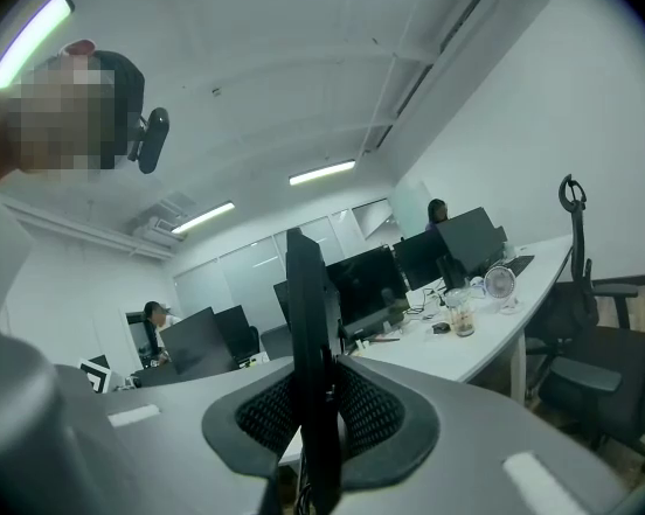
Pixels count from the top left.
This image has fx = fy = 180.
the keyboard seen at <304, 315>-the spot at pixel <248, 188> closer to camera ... The keyboard seen at <304, 315>.
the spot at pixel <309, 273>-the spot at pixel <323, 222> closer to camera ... The spot at pixel <309, 273>.
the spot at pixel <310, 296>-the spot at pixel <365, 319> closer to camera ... The spot at pixel <310, 296>.
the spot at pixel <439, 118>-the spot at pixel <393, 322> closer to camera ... The spot at pixel <393, 322>.
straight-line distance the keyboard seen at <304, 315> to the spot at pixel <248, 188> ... 4064 millimeters.
